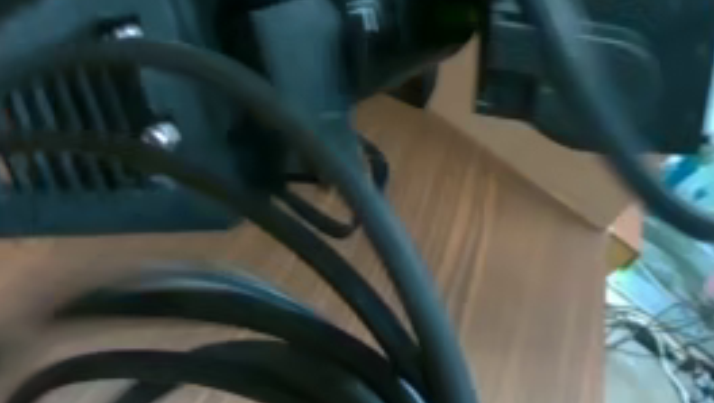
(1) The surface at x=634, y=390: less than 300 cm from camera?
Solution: Yes
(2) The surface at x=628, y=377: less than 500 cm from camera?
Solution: Yes
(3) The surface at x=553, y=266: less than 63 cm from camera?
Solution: No
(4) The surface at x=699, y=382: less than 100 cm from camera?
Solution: No
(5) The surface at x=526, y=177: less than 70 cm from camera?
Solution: No
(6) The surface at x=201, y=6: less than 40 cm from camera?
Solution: Yes
